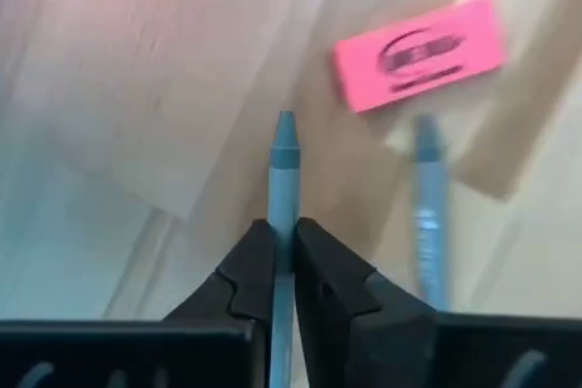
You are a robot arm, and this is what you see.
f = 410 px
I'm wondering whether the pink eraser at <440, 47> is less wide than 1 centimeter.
nope
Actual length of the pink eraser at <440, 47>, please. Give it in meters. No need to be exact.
0.05 meters
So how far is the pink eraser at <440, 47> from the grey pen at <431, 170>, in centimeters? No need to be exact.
4 centimeters
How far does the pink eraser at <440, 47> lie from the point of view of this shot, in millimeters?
116 millimeters
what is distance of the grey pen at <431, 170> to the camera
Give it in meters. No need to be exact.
0.12 meters
